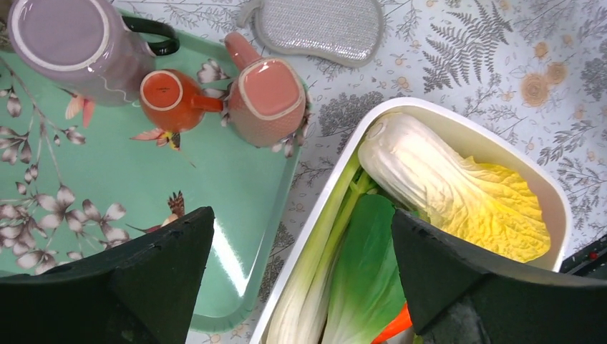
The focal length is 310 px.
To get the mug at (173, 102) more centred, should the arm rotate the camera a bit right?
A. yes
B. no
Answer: B
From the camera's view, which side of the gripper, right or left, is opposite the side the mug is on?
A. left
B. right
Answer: B
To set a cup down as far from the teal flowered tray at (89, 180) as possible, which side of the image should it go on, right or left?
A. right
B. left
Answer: A
